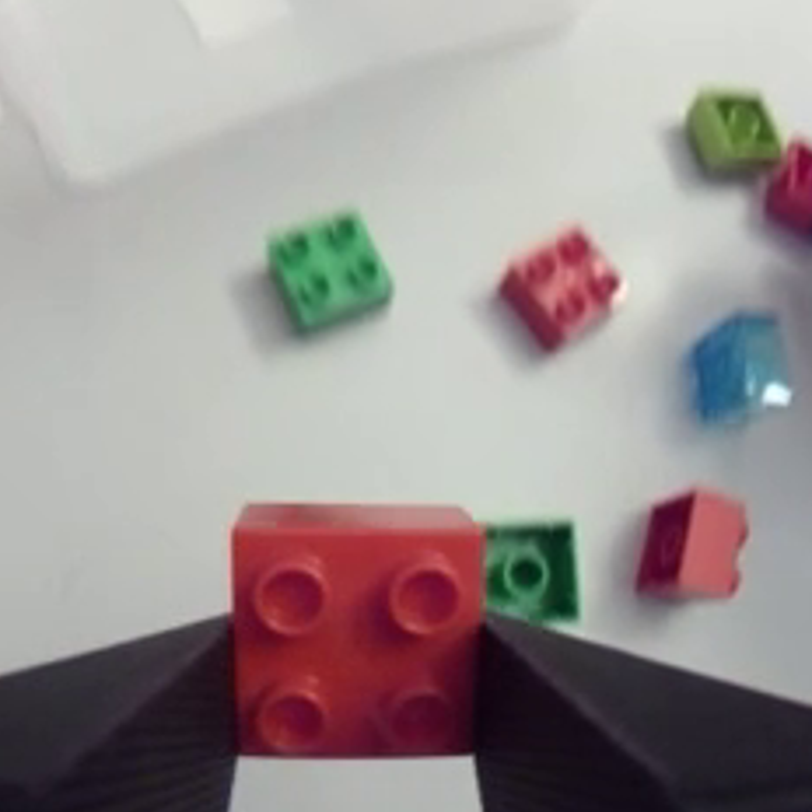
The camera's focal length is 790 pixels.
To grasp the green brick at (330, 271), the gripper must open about 3.3 cm.
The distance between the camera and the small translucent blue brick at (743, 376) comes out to 23.9 cm.
